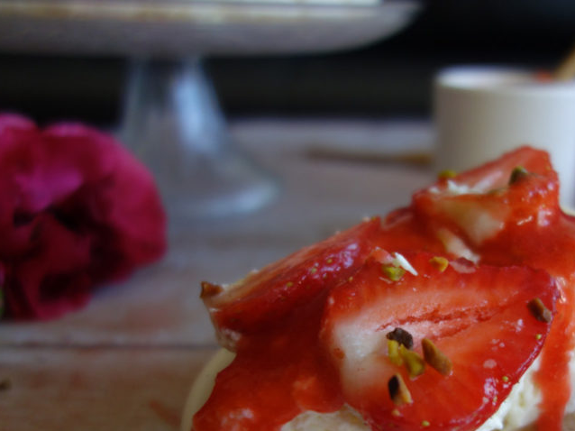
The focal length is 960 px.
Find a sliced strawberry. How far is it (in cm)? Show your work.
Position in the image: (307, 273)
Endpoints: (212, 318), (419, 221)
Size in pixels = sqrt((419 - 212)^2 + (318 - 221)^2) = 229 px
Real size: about 4.4 cm
Depth = focal length * real size / size in pixels = 960 * 4.4 / 229 = 18.4 cm
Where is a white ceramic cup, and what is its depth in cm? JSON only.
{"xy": [510, 120], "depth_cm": 32.9}
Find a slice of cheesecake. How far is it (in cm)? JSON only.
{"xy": [437, 339], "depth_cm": 17.1}
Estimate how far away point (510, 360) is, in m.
0.17
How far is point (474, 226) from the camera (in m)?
0.19
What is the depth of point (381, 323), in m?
0.17
